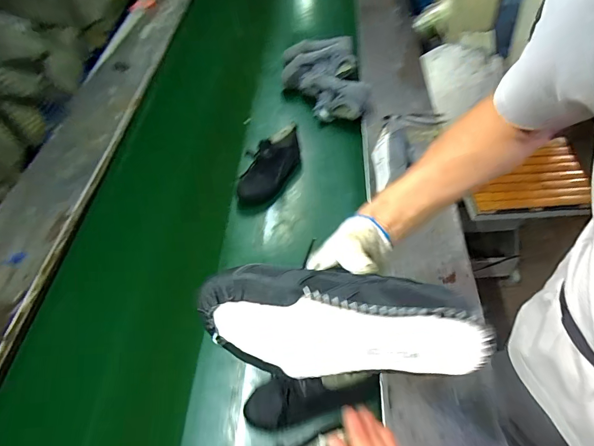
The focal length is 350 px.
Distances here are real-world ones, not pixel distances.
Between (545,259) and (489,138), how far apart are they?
134.6 cm

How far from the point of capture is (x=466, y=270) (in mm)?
788

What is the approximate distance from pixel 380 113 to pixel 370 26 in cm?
56.6

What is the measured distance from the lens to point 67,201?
999 mm

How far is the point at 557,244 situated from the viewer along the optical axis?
1.453 m

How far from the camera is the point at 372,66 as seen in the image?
61.06 inches

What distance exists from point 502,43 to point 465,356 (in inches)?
52.63

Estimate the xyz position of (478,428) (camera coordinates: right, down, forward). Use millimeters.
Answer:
(320, 363, 604)

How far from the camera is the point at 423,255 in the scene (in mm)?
803

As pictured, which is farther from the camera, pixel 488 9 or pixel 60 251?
pixel 488 9

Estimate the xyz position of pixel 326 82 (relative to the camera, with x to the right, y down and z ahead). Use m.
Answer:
(0.096, -0.452, 1.155)

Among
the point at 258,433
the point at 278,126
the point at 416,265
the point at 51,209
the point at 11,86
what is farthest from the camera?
the point at 11,86

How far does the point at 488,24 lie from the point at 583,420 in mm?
1453

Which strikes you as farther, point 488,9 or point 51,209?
point 488,9

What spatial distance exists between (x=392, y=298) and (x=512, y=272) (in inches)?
53.89

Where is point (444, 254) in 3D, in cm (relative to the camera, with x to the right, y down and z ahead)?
(34.0, 7.3, 80.8)

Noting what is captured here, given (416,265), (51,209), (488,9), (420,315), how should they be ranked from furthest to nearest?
(488,9)
(51,209)
(416,265)
(420,315)

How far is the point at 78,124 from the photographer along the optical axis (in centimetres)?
113.1

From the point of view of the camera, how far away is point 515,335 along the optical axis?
18.78 inches

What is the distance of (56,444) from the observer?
0.558 meters

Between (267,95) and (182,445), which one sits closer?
(182,445)

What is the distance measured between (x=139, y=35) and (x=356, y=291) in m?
1.447

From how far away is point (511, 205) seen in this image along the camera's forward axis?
1056 mm
